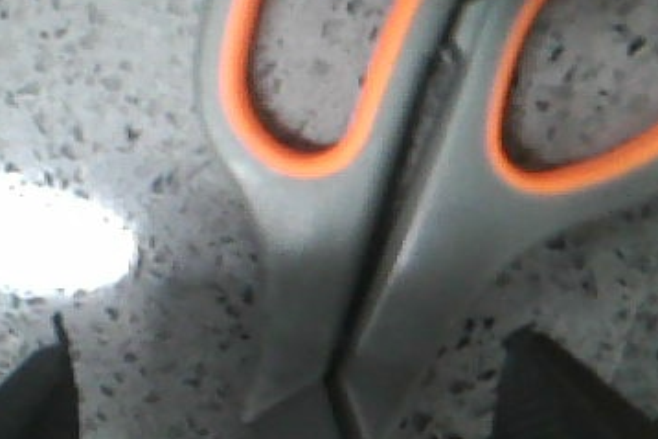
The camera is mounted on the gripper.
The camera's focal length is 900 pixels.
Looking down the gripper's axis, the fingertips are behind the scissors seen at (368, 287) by 1.9 cm.
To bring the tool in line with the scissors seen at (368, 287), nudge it right.
